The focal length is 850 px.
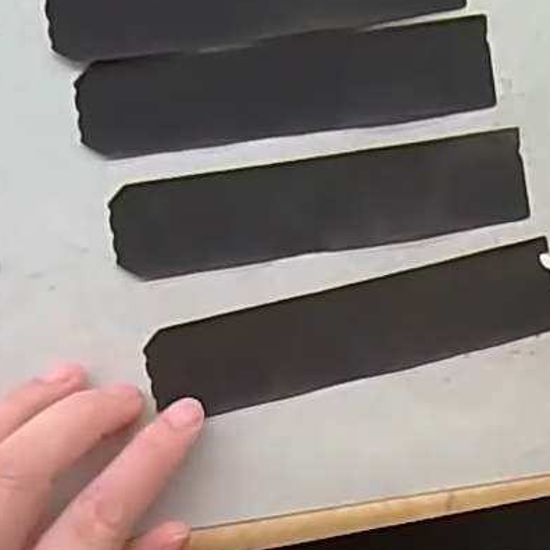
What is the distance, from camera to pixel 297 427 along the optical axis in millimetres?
286

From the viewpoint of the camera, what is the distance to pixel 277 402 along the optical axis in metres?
0.286

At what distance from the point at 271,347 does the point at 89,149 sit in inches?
3.56

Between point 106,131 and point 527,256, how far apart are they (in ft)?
0.490

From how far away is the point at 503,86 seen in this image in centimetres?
29.7

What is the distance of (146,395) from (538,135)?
6.33 inches

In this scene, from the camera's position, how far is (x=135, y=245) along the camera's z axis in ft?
0.967

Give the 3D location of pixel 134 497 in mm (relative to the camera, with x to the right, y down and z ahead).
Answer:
(-42, 68, 257)

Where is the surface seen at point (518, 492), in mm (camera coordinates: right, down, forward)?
(83, 74, 281)

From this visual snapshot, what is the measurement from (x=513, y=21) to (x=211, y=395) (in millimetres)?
166

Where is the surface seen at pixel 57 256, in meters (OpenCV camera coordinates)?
(-0.073, -0.006, 0.296)

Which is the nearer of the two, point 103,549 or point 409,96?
point 103,549

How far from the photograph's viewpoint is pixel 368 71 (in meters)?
0.299

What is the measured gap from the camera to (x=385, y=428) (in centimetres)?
28.5

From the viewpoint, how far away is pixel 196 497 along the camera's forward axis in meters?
0.279

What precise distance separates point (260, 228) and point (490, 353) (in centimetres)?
9.0

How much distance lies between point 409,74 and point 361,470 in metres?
0.137

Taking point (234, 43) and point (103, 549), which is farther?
point (234, 43)

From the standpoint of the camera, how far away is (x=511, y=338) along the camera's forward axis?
0.287 meters

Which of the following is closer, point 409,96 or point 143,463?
point 143,463

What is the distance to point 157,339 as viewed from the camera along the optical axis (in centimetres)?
29.1
